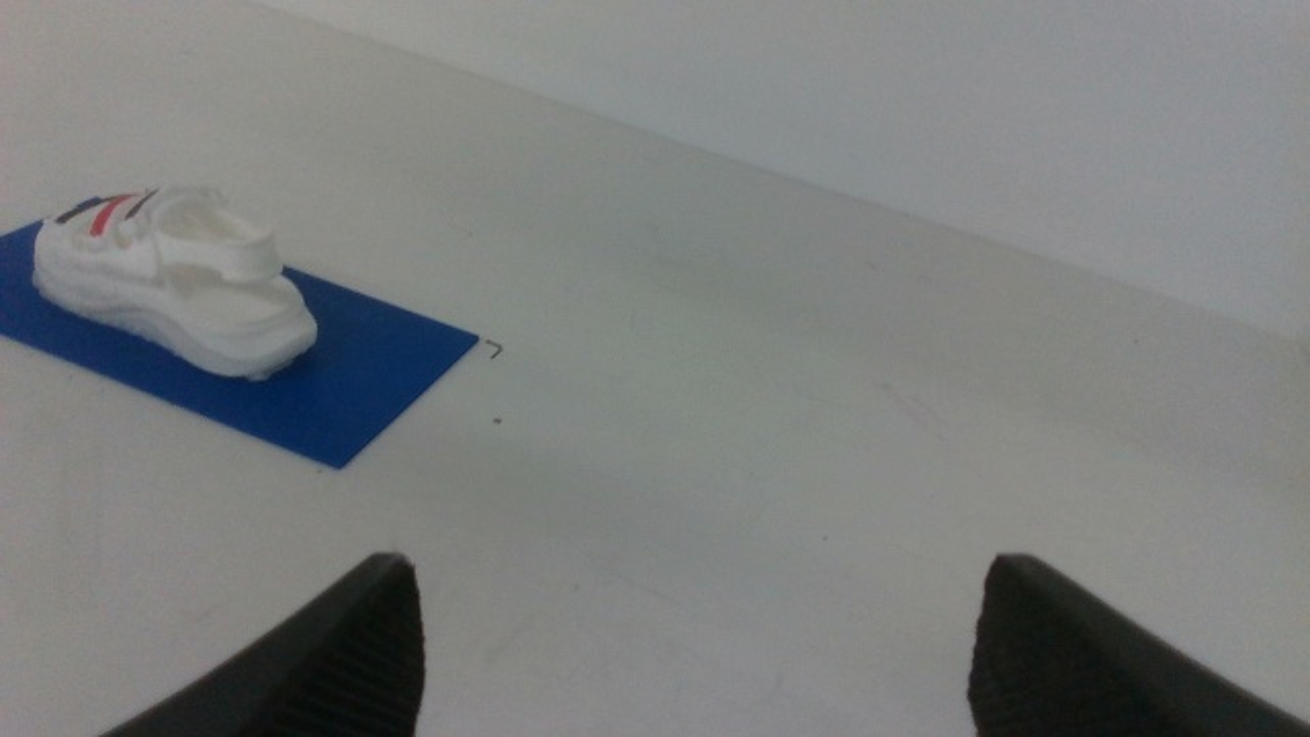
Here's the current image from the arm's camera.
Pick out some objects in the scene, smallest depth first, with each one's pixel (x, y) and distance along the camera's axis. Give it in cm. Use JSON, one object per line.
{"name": "white shoe", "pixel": [170, 267], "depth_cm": 34.3}
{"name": "blue mat", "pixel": [371, 359], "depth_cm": 38.3}

